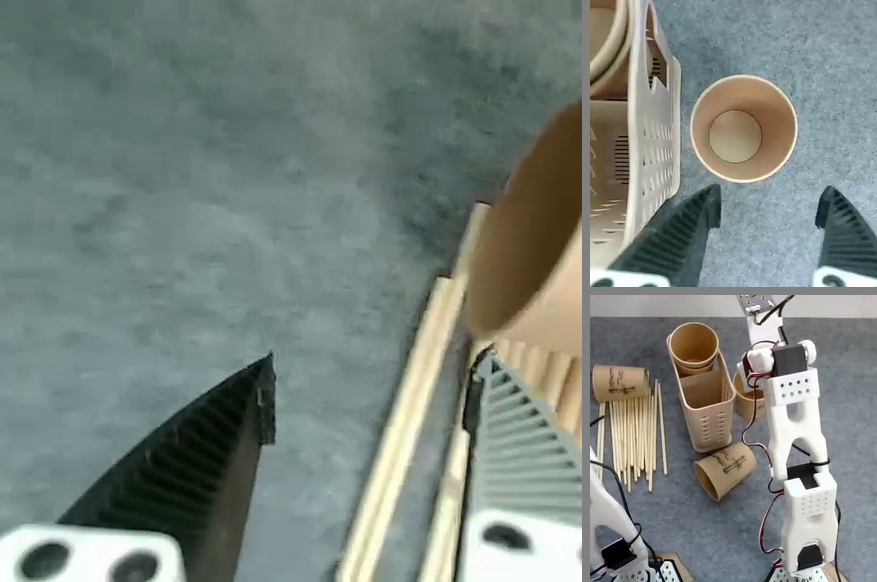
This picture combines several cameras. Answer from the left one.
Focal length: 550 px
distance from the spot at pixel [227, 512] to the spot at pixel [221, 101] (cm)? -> Around 13.4cm.
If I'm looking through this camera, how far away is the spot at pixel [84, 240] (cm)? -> 19.1cm or so.
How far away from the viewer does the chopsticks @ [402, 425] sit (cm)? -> Somewhere near 19.7cm.
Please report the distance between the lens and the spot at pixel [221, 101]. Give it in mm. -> Approximately 183mm.
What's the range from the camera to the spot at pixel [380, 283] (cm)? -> The camera is 19.2cm from the spot at pixel [380, 283].
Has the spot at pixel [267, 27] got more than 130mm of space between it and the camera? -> Yes
